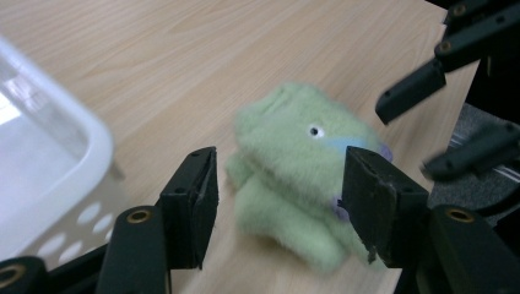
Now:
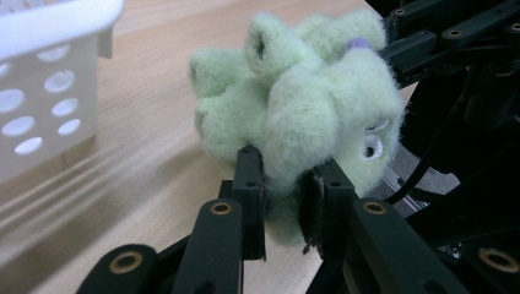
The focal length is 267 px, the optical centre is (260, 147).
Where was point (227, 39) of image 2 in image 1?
[246, 89]
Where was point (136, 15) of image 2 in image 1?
[161, 95]
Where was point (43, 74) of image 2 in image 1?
[75, 215]
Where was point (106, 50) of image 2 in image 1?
[119, 175]
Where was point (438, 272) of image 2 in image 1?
on the gripper
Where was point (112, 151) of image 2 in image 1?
hidden
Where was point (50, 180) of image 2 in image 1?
hidden
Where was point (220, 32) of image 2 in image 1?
[238, 84]
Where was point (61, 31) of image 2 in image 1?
[64, 204]
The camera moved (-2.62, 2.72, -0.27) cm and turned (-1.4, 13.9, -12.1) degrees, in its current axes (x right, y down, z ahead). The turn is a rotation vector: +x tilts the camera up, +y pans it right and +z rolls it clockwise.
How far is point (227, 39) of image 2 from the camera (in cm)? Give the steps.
Same point in image 1: (246, 89)
Lens distortion: small
Corrected for the turn = (246, 89) rotated by (1.4, -13.9, 12.1) degrees = (193, 71)
Disparity in x = 193 - 227 = -34 px
Pixels from centre = 193 - 260 = -67 px
Depth = (focal length * move right - pixels from centre * move ahead) / disparity = (267 * (-2.62) - (-67) * (-0.27)) / (-34) = (-699.54 - 18.09) / (-34) = -717.63 / (-34) = 21.1 cm
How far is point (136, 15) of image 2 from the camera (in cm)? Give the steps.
Same point in image 1: (161, 95)
Lens distortion: small
Corrected for the turn = (161, 95) rotated by (1.4, -13.9, 12.1) degrees = (94, 51)
Disparity in x = 94 - 136 = -42 px
Pixels from centre = 94 - 260 = -166 px
Depth = (focal length * move right - pixels from centre * move ahead) / disparity = (267 * (-2.62) - (-166) * (-0.27)) / (-42) = (-699.54 - 44.82) / (-42) = -744.36 / (-42) = 17.7 cm
